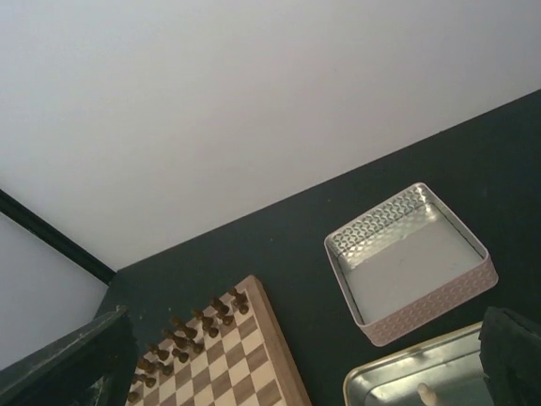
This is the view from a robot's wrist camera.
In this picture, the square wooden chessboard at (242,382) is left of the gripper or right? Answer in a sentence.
From the hand's current position, the square wooden chessboard at (242,382) is to the left.
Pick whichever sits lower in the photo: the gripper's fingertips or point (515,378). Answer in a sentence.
Point (515,378) is lower in the photo.
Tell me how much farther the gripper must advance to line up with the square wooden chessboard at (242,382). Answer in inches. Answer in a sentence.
The forward distance from the fingertips along the gripper's axis to the square wooden chessboard at (242,382) is 10 inches.
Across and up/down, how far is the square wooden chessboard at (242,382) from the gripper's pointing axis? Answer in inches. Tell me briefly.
Move 3 inches left and 14 inches down.
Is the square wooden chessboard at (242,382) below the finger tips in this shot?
Yes.
